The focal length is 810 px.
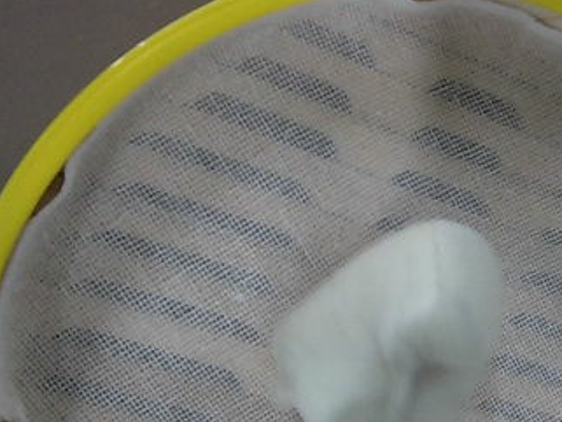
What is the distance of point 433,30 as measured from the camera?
0.719ft

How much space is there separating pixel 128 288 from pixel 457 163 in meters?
0.097

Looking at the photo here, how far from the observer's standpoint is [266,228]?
0.225m

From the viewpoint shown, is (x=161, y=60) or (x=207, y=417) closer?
(x=161, y=60)

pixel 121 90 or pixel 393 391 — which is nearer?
pixel 121 90

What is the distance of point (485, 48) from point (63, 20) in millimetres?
119

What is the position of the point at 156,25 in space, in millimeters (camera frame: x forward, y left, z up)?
(244, 36, 54)

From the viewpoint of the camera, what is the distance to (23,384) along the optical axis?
0.695 ft

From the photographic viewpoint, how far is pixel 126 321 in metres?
0.220

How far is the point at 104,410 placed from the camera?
22.1 cm

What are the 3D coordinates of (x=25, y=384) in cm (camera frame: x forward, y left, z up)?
(21.2, 6.3, -4.3)

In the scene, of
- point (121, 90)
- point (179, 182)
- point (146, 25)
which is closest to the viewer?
point (121, 90)

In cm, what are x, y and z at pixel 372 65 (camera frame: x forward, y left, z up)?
(22.1, -2.5, 4.0)

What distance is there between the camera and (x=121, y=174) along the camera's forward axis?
0.211 meters

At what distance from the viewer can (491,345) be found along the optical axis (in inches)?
9.31

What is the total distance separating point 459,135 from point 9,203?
0.392 ft

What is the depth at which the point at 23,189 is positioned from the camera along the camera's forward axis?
0.189 meters

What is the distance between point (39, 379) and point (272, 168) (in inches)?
3.12

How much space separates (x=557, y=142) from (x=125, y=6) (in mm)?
132

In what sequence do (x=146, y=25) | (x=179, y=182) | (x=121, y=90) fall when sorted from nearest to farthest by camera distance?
1. (x=121, y=90)
2. (x=179, y=182)
3. (x=146, y=25)

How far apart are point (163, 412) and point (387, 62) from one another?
11.3cm

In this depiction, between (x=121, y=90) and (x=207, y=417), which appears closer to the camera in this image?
(x=121, y=90)

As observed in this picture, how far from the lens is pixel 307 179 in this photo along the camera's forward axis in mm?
226
